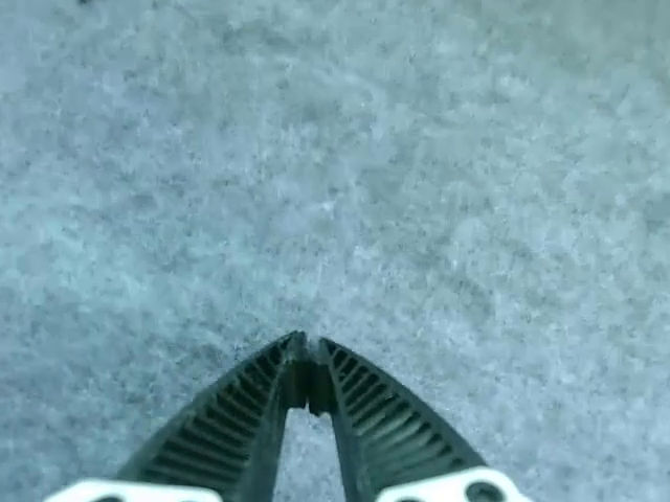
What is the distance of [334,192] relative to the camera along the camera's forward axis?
0.542ft

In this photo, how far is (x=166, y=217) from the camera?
0.15 metres

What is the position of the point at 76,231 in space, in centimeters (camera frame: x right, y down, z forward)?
(-8.5, -0.6, 14.8)

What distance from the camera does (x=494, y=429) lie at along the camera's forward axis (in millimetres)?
150

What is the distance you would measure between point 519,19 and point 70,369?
0.675ft

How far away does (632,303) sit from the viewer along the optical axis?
0.17 meters

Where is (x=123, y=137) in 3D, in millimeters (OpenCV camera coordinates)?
(-75, -38, 159)

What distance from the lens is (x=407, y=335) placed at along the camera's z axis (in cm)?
15.5

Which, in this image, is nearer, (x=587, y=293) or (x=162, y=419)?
(x=162, y=419)

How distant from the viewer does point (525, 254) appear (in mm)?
169

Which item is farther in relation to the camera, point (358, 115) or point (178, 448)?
point (358, 115)

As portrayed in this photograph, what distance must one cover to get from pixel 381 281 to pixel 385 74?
0.265 feet

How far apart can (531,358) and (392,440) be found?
89 mm

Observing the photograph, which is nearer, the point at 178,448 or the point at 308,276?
the point at 178,448

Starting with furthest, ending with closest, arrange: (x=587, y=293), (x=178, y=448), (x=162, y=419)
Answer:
(x=587, y=293)
(x=162, y=419)
(x=178, y=448)

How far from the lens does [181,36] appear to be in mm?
172

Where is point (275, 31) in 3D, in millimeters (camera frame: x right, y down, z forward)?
(-27, -82, 177)

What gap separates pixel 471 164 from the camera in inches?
6.93

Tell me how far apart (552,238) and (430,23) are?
96mm

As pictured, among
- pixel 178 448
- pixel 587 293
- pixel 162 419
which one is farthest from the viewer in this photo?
pixel 587 293

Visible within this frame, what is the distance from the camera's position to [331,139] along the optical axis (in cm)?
17.1

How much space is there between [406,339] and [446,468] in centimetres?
7.4
